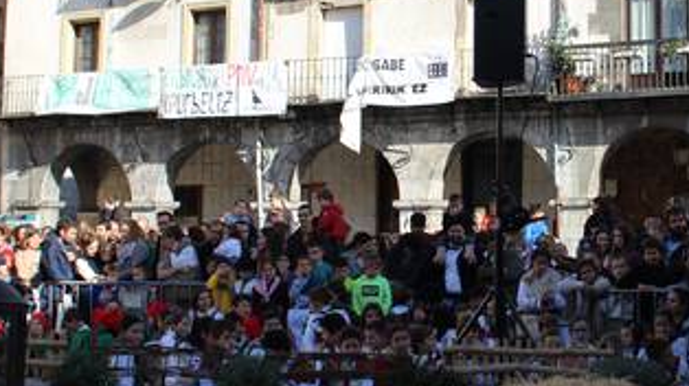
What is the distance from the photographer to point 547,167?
23.5 m

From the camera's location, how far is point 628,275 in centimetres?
1145

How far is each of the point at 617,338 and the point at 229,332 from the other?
3747 mm

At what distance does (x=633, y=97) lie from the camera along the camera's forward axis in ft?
70.0

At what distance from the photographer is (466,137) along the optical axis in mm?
23127

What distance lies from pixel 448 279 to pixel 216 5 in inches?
575

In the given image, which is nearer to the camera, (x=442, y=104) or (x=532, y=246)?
(x=532, y=246)

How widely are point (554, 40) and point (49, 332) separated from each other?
37.1 ft

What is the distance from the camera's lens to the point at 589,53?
22.2 metres

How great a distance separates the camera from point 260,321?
498 inches

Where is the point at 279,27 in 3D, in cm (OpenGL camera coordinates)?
(-134, 347, -2584)

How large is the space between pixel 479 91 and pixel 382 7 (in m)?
3.10

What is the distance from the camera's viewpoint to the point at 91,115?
88.5 feet

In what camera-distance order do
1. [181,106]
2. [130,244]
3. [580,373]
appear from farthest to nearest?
[181,106]
[130,244]
[580,373]

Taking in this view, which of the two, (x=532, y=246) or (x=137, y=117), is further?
(x=137, y=117)

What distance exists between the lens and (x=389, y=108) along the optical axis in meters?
23.9

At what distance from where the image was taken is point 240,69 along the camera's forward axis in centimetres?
2490

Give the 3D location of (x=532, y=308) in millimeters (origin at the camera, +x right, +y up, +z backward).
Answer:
(1826, -1121, -11890)

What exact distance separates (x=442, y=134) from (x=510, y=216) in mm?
8527

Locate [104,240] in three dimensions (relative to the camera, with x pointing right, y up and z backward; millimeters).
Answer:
(-3704, -721, -19585)

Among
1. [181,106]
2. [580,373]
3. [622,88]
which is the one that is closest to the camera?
[580,373]

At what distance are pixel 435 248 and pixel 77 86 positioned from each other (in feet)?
49.0

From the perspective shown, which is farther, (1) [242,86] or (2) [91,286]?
(1) [242,86]
